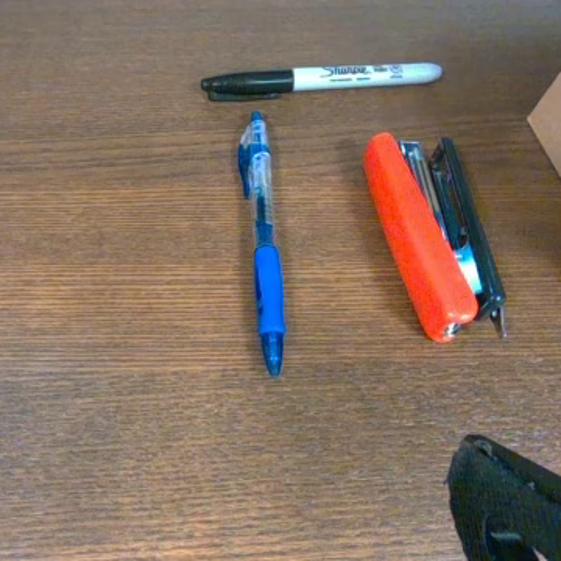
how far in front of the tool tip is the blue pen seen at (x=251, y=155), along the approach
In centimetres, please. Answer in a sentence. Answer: The blue pen seen at (x=251, y=155) lies ahead of the gripper tips, along the gripper axis, by 18.4 centimetres.
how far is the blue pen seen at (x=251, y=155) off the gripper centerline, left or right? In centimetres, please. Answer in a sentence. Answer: The horizontal offset in the image from the tool tip to the blue pen seen at (x=251, y=155) is 2.1 centimetres to the right.
